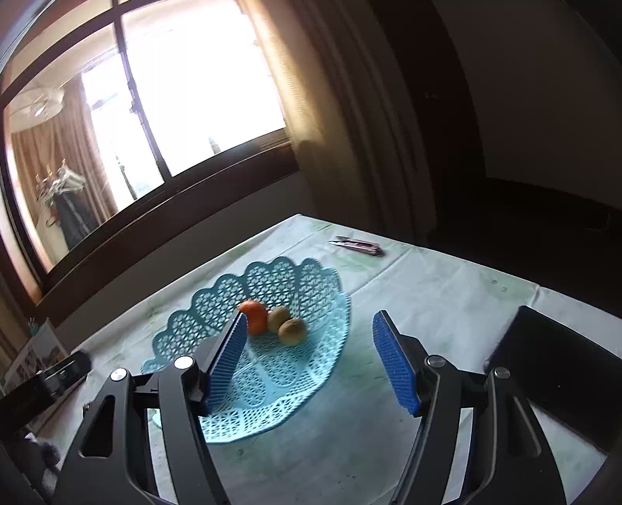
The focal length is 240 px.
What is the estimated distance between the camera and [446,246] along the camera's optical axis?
1.236m

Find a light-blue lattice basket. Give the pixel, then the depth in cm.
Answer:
[311,295], 24.6 cm

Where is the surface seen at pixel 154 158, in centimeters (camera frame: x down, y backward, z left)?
(-33.1, -66.7, 54.7)

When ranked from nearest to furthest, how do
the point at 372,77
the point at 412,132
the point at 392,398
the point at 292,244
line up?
the point at 392,398 → the point at 292,244 → the point at 372,77 → the point at 412,132

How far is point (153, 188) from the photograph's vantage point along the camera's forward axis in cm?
71.7

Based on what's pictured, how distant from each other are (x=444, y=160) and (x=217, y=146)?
132.0 centimetres

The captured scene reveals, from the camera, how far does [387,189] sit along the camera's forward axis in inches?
32.82

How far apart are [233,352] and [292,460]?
0.113m

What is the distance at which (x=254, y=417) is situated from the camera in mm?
159

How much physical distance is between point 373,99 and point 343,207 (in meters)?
0.426

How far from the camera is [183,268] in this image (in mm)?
704

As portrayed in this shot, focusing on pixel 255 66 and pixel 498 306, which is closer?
pixel 498 306

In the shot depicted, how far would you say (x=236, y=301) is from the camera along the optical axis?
0.935 ft

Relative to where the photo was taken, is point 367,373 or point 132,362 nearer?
point 367,373

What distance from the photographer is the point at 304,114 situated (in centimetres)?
74.3

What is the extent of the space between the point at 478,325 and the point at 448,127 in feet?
5.354

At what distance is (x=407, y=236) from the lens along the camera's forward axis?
3.144 ft

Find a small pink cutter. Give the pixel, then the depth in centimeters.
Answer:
(358, 247), 34.2 centimeters

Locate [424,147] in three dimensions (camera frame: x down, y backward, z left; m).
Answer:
(-0.597, -1.159, -0.642)
